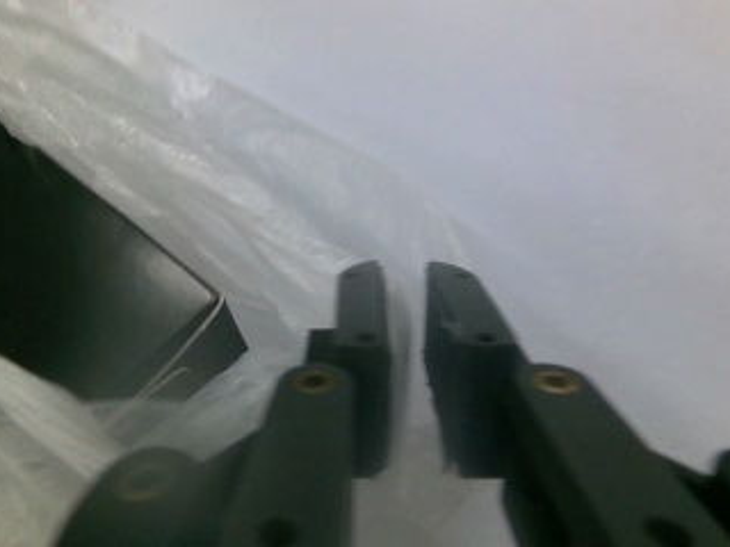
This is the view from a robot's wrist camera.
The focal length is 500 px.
### Work out whether the spot at column 480, row 504 or the spot at column 160, row 46 is the more distant one.
spot at column 160, row 46

### How far is the spot at column 560, row 74 from where the picture was taken? Report lengths in mm. Just the number.
212

### Of the spot at column 523, row 358 and the spot at column 443, row 219, which is a longer way from the camera?
spot at column 443, row 219

### Please tell me whether the spot at column 293, row 238 or the spot at column 382, row 101 is farther from the camera.
spot at column 382, row 101

